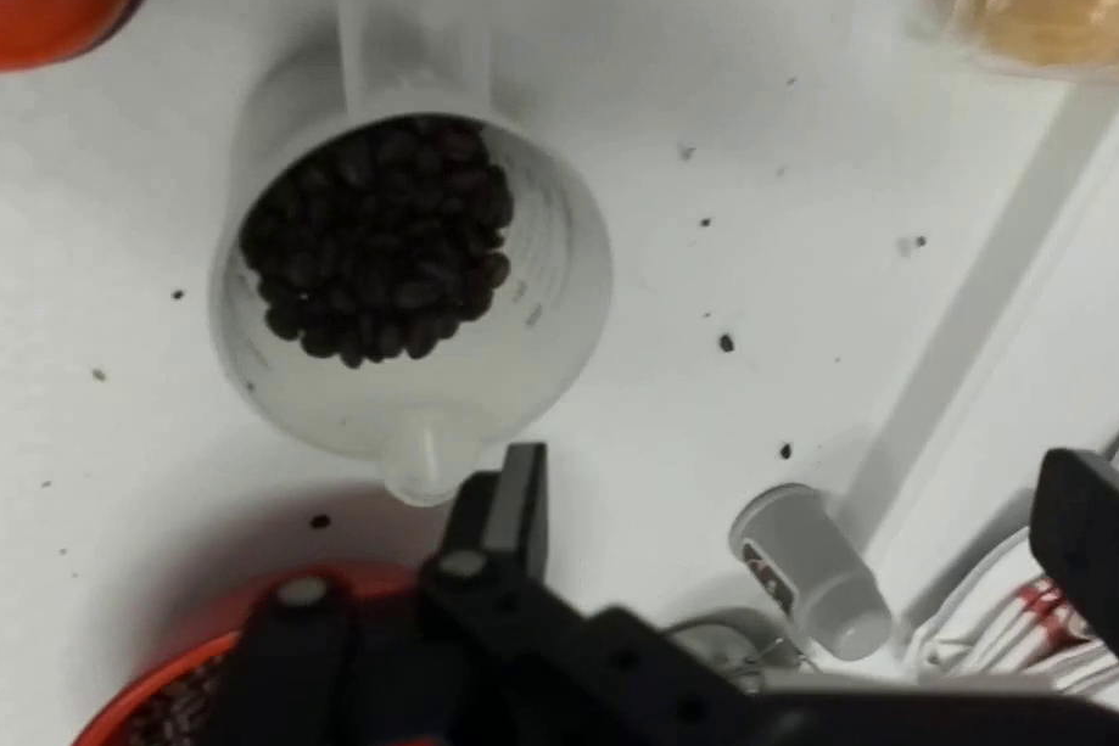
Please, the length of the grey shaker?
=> 7.8 cm
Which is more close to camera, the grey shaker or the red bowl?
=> the red bowl
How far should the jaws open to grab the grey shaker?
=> 3.9 cm
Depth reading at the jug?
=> 21.3 cm
